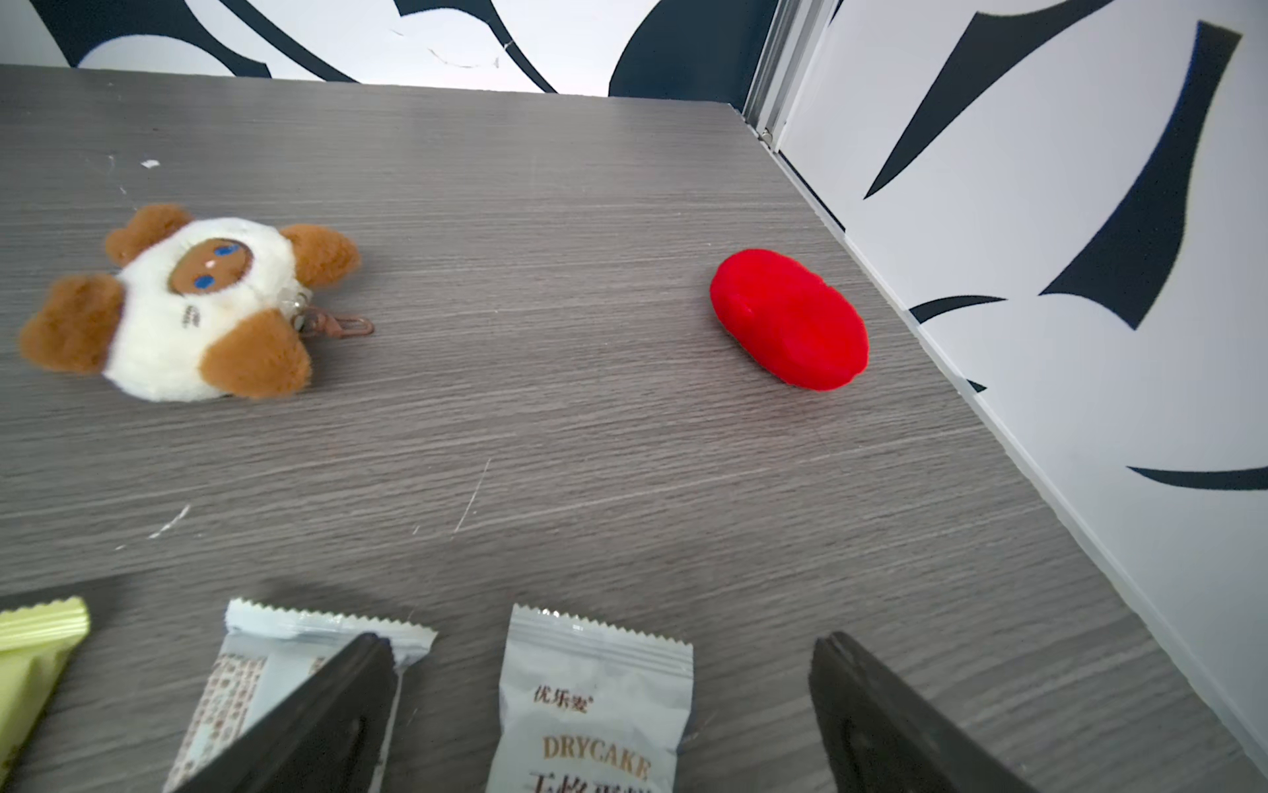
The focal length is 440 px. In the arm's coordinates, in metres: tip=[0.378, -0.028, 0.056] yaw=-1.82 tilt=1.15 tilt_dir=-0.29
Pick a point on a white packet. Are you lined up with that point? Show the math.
White packet: at (593, 714)
Spot straight below the gripper: (605, 685)
Offset right in the picture ~ -0.004 m
Offset up in the picture ~ -0.006 m
Picture right, in the arm's axes = (cos(yaw), sin(yaw)) = (cos(-1.82), sin(-1.82)) = (-0.247, -0.969)
Picture up, in the arm's axes = (-sin(yaw), cos(yaw)) = (0.969, -0.247)
Move = offset right * picture right + offset up * picture up = -0.004 * (-0.247, -0.969) + (-0.006) * (0.969, -0.247) = (-0.005, 0.005) m
New position = tip + move = (0.378, -0.028) + (-0.005, 0.005) = (0.373, -0.023) m
Distance to move = sqrt((-0.005)**2 + 0.005**2) = 0.007 m
Lined up (within 0.02 m)? 0.007 < 0.02, so yes
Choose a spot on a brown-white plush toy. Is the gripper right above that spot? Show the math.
Brown-white plush toy: at (192, 309)
Spot straight below the gripper: (605, 685)
Offset right in the picture ~ -0.142 m
Offset up in the picture ~ 0.091 m
Picture right, in the arm's axes = (cos(yaw), sin(yaw)) = (cos(-1.82), sin(-1.82)) = (-0.247, -0.969)
Picture up, in the arm's axes = (-sin(yaw), cos(yaw)) = (0.969, -0.247)
Move = offset right * picture right + offset up * picture up = -0.142 * (-0.247, -0.969) + 0.091 * (0.969, -0.247) = (0.123, 0.115) m
New position = tip + move = (0.378, -0.028) + (0.123, 0.115) = (0.501, 0.087) m
Distance to move = sqrt(0.123**2 + 0.115**2) = 0.168 m
Lined up (within 0.02 m)? 0.168 >= 0.02, so no
